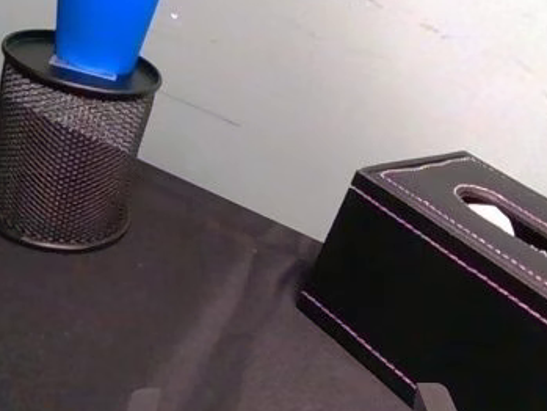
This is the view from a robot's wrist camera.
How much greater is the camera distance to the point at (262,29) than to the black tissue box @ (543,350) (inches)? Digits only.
15.2
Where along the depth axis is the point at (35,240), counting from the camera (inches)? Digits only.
13.0
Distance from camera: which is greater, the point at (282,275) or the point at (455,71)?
point at (455,71)
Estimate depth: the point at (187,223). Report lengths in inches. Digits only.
16.1
